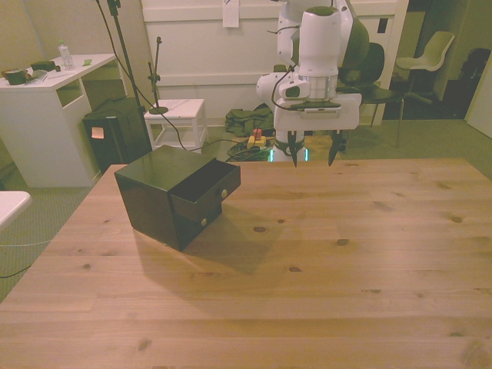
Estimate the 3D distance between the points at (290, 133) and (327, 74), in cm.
15.7
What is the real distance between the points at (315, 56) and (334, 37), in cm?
4.8
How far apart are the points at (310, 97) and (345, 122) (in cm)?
11.1
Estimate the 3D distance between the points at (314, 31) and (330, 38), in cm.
3.5
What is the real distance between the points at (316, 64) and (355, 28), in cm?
15.3
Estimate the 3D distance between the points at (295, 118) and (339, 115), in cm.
10.0
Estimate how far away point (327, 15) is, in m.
0.58
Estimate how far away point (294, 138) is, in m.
0.73
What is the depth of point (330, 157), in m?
0.75
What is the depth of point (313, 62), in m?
0.62
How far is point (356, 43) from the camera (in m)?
0.67
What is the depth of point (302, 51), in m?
0.63
